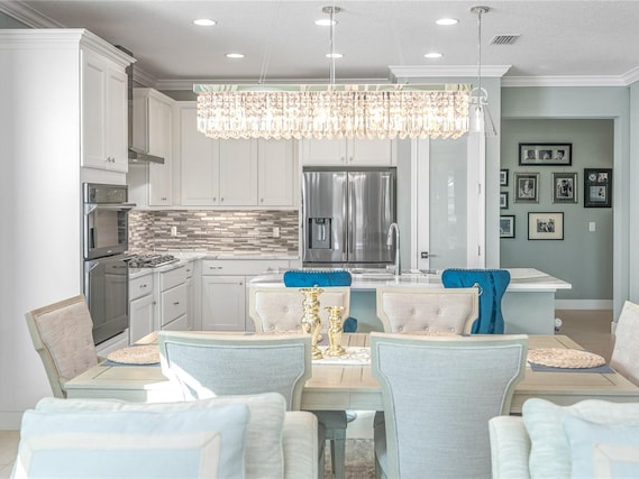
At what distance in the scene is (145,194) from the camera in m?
6.89

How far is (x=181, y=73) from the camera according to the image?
694 centimetres

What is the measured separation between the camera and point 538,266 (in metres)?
9.40

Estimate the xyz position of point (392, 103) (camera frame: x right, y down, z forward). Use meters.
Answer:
(0.40, -0.75, 4.08)

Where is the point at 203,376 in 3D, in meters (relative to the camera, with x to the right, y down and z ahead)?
(-0.38, 0.45, 2.42)

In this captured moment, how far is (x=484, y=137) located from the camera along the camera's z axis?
6631 millimetres

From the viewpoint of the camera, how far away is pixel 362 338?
3.54m

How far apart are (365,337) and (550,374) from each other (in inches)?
40.6

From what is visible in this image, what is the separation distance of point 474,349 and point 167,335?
990 millimetres

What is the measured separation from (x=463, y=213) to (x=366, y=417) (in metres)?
2.91

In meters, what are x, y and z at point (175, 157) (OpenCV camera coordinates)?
(-1.41, -0.81, 7.28)

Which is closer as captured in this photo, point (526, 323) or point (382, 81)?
point (526, 323)

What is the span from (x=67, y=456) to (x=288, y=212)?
20.1 ft

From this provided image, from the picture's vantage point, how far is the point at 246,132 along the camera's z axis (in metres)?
4.15

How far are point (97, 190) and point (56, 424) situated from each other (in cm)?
310

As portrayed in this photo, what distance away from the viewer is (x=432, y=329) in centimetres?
362

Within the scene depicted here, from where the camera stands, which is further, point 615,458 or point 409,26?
point 409,26

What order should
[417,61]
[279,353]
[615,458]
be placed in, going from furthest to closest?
1. [417,61]
2. [279,353]
3. [615,458]

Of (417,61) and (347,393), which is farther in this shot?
(417,61)

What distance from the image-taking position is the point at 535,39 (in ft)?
17.7

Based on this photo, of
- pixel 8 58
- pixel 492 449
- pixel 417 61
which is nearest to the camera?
pixel 492 449

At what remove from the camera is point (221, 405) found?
1.69 meters

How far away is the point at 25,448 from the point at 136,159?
4585 millimetres
